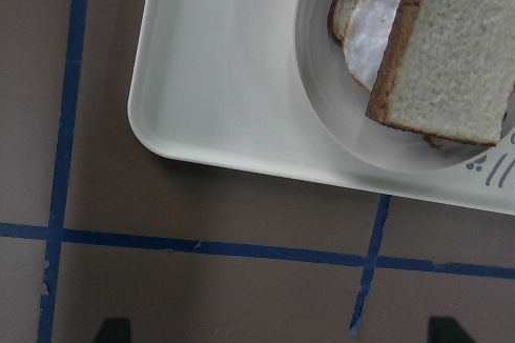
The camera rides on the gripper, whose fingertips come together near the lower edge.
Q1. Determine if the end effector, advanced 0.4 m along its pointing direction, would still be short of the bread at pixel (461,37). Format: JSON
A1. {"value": false}

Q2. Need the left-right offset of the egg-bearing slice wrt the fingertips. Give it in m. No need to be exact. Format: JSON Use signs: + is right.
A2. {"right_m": 0.07}

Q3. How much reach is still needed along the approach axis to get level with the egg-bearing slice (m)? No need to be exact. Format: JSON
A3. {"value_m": 0.18}

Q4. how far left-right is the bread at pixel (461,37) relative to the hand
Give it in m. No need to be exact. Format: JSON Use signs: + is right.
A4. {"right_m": 0.13}

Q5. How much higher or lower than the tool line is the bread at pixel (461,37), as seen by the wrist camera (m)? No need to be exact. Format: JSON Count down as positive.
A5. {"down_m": -0.11}

